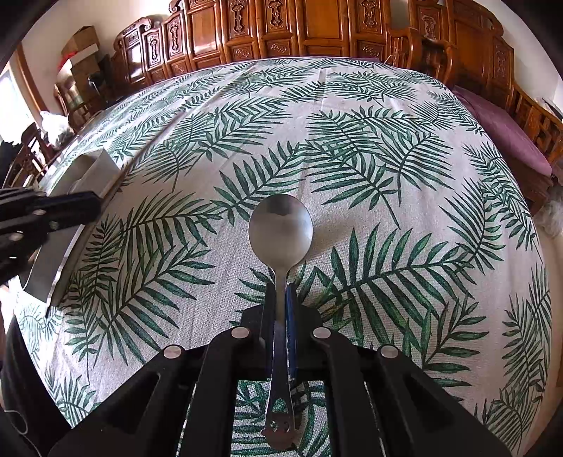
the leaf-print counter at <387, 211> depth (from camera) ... 0.154 meters.
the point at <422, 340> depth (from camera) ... 0.102 meters.
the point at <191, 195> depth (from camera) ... 0.189 meters.
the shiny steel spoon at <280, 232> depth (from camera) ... 0.142 meters.
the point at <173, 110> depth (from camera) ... 0.332 meters.
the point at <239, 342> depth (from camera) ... 0.074 meters.
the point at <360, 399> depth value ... 0.046 meters.
